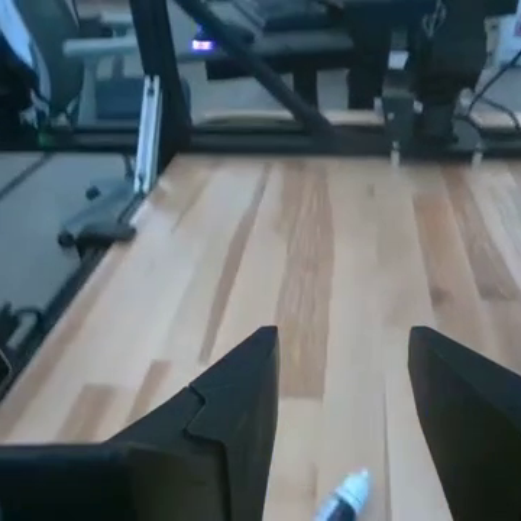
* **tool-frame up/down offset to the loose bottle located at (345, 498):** Down 15.6 centimetres
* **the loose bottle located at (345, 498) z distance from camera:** 25.8 centimetres
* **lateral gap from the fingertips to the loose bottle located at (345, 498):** Right 1.5 centimetres
